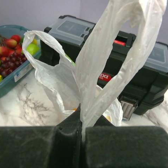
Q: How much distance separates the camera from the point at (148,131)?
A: 32mm
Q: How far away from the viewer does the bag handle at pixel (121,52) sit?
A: 380mm
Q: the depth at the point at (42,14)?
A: 725mm
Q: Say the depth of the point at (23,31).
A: 640mm
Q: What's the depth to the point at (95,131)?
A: 33mm
